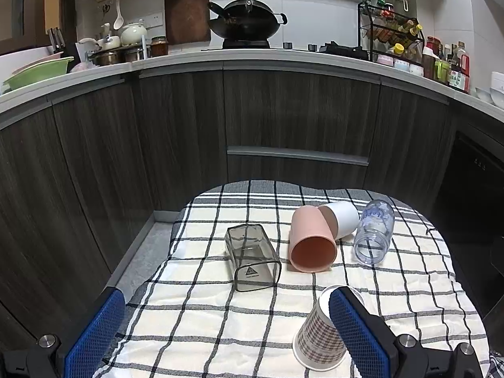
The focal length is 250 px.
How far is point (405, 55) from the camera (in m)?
0.815
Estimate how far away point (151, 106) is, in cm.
92.1
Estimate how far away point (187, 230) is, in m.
0.475
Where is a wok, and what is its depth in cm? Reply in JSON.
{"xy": [248, 22], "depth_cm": 78.9}
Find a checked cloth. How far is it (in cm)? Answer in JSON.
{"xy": [214, 356], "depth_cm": 26.9}
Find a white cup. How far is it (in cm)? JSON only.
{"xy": [341, 217], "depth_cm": 39.6}
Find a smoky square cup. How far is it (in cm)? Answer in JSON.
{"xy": [251, 258], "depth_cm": 33.8}
